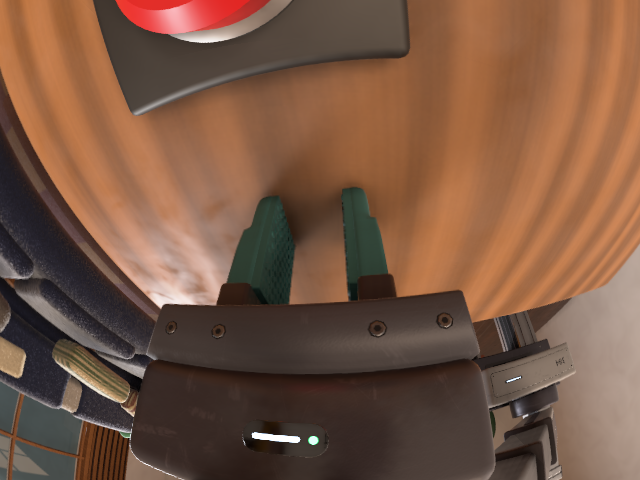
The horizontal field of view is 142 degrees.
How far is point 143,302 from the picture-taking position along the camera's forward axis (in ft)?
6.422

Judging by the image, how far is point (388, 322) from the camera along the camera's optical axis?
61mm

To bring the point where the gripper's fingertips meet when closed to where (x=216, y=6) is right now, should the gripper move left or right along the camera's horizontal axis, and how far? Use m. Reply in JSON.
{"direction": "left", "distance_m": 0.019}

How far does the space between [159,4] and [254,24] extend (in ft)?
0.092

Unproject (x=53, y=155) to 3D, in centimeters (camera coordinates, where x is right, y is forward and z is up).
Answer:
(-16.5, 9.1, 5.2)

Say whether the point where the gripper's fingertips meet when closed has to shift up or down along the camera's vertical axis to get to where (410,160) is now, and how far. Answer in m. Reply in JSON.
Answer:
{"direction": "up", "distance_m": 0.025}

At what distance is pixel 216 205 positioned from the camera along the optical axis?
0.408 feet

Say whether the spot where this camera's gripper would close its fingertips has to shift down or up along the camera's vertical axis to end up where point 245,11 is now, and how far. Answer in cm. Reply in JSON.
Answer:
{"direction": "up", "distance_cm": 4.3}

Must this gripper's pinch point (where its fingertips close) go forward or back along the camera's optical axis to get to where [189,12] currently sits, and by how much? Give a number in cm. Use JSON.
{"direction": "back", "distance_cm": 9.8}

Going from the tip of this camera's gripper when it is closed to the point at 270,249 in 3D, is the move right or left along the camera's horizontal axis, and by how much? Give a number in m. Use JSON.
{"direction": "left", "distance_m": 0.017}

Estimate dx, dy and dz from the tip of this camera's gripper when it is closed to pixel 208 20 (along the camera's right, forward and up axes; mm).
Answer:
(-22, -94, 37)

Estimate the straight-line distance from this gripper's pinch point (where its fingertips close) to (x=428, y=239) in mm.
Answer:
66

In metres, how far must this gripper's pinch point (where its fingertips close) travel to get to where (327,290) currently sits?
0.066

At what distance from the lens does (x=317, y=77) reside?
0.080 m

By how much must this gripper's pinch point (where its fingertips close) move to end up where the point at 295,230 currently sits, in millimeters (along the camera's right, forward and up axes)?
(-11, 5, -5)

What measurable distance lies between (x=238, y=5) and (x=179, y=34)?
29mm

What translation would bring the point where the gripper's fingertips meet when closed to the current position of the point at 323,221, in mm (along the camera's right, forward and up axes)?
(4, 0, 0)

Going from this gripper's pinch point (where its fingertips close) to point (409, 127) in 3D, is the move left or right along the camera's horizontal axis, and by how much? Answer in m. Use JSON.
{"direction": "right", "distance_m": 0.038}

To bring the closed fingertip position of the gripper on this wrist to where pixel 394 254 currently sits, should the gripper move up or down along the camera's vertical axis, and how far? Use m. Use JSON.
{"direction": "down", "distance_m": 0.018}
